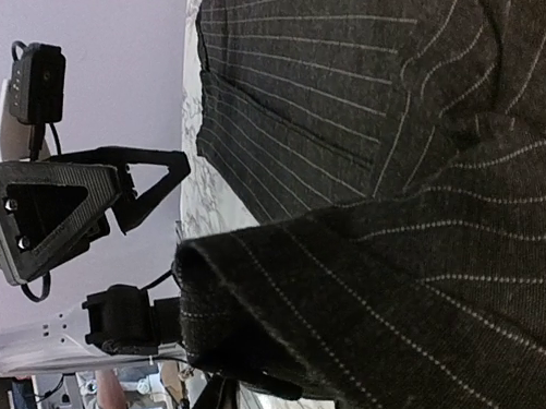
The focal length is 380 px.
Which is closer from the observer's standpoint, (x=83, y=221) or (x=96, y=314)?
(x=83, y=221)

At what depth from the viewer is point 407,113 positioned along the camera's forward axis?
0.117 meters

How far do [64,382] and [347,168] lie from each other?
0.967 m

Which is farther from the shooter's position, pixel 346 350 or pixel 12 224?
pixel 12 224

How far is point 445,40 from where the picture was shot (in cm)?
9.8

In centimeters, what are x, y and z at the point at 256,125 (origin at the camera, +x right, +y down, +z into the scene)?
(-1.1, -5.2, 24.4)

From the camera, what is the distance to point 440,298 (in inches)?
2.81

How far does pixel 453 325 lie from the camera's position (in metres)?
0.067

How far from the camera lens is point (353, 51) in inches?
5.62

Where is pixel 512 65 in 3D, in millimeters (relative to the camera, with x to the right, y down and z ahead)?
(61, -35, 77)

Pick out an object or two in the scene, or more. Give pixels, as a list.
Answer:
- shirt [391, 295]

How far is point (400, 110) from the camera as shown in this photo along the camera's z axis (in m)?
0.121

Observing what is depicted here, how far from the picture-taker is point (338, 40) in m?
0.152

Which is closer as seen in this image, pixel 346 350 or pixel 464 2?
pixel 346 350

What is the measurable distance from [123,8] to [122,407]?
1.249m

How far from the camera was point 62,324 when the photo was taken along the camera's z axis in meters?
0.410

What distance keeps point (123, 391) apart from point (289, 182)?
1384 mm

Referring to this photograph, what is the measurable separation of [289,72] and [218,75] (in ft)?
0.461
